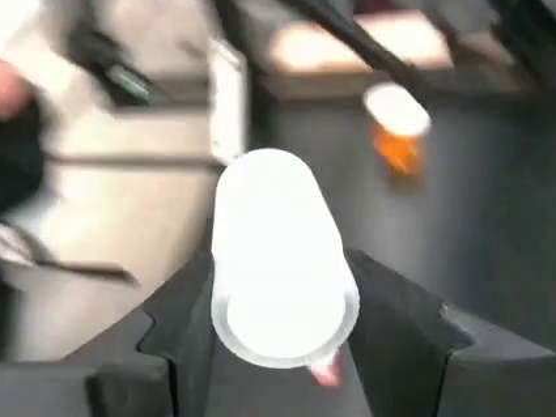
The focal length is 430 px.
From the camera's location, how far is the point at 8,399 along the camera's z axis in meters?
0.03

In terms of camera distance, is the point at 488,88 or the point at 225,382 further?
the point at 488,88

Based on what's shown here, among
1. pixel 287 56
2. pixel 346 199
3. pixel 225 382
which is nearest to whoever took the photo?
pixel 225 382

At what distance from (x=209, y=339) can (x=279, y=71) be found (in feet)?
1.96

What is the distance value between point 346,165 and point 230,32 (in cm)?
21.5

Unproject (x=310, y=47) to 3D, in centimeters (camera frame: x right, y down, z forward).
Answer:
(5.0, -24.9, 65.7)

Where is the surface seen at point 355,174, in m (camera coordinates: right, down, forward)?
(0.088, -0.040, 0.498)

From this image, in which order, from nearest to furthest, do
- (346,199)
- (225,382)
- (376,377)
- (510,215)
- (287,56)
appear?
(376,377) < (225,382) < (510,215) < (346,199) < (287,56)

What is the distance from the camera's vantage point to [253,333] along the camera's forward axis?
9.0 centimetres

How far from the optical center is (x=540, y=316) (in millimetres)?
359

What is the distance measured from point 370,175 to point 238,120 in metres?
0.18

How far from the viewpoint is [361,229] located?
0.45 m

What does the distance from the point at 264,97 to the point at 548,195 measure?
35.5cm

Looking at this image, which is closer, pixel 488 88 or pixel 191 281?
pixel 191 281

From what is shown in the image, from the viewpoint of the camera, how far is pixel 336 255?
9.3 cm

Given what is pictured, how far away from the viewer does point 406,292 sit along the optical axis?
0.08 meters

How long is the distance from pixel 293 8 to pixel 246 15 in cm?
6.2

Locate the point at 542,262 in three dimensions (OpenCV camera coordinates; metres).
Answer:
(0.229, 0.046, 0.386)

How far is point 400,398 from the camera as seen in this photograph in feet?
0.25

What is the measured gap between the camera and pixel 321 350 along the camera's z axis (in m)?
0.09

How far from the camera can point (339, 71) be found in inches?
23.71

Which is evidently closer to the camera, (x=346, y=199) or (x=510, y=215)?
(x=510, y=215)

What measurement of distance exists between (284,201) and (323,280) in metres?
0.03
